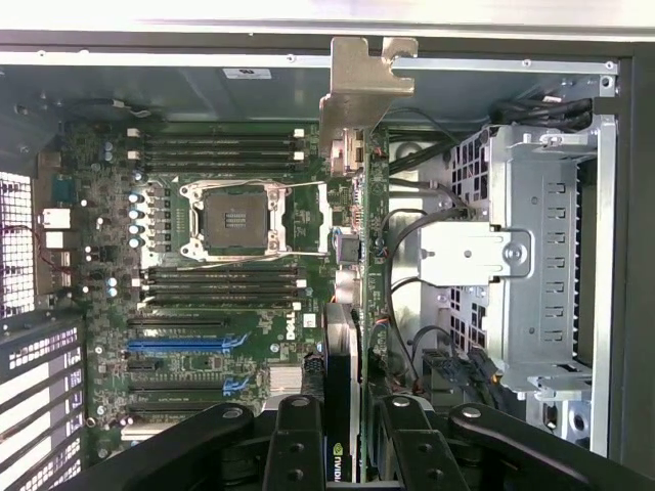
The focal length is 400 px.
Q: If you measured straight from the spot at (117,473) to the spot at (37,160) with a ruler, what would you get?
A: 13.9 inches
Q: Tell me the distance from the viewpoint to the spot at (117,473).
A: 3.0 inches
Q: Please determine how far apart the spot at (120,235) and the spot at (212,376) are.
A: 6.2 inches
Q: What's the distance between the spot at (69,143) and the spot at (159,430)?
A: 10.9 inches
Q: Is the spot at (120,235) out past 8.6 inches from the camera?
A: yep
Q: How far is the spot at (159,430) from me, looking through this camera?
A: 14.6 inches
